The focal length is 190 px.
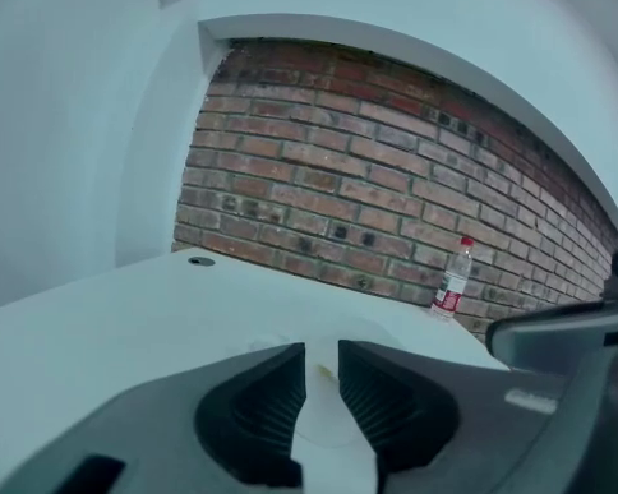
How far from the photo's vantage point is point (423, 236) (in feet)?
1.59

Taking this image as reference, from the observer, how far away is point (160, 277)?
316 mm

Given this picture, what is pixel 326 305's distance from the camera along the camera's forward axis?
394 millimetres

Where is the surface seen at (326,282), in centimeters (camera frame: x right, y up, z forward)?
(4.8, -9.9, 52.5)

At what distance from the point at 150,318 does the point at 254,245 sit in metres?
0.34

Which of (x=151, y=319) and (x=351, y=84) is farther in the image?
(x=351, y=84)

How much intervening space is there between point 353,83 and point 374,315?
616 millimetres

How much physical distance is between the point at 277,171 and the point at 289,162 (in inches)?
1.52

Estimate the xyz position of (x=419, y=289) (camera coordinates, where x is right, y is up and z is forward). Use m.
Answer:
(0.319, -0.121, 0.503)

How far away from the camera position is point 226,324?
25.2 centimetres

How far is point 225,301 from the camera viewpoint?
1.012 ft

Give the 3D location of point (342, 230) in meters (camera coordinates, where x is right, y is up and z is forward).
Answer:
(0.089, 0.044, 0.501)

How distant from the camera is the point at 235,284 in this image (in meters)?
0.39

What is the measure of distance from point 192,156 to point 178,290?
0.43m

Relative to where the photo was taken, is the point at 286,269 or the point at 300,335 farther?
the point at 286,269

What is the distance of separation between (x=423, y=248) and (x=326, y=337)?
1.255 ft

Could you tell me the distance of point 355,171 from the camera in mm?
480

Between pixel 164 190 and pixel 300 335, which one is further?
pixel 164 190

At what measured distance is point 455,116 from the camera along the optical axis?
0.43 meters

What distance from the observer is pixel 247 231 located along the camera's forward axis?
0.52 m

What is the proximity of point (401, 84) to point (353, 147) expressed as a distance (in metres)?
0.26
